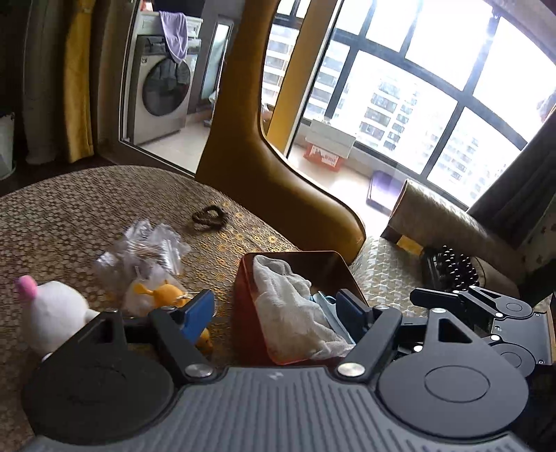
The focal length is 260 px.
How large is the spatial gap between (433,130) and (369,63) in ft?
2.73

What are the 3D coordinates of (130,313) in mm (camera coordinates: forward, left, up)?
(305, 200, -113)

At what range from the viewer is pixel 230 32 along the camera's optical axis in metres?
1.90

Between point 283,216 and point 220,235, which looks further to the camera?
point 283,216

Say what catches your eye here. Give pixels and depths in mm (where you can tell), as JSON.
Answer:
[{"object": "blue-printed face mask", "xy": [323, 303], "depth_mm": 331}, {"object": "red box", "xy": [243, 303], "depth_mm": 354}, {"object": "white plush toy", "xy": [52, 313]}, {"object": "clear bag", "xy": [140, 302]}, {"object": "dark bead bracelet", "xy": [208, 215]}, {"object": "white gauze cloth", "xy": [288, 306], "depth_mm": 307}]

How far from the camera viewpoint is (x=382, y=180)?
87.60 inches

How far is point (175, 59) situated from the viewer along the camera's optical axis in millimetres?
1381

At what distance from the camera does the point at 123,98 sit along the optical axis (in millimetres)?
1199

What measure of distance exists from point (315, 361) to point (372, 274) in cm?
38.5

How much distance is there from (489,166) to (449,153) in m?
0.46

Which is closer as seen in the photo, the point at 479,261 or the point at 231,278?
the point at 231,278

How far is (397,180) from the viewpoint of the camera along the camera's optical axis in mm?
2232

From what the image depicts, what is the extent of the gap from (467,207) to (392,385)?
2.79m

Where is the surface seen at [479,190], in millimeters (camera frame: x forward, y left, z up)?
(1959, -2012, 402)

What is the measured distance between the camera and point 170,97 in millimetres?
1626

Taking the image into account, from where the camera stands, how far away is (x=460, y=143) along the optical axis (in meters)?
1.84

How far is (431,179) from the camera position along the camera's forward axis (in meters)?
2.15

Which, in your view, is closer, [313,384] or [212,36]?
[313,384]
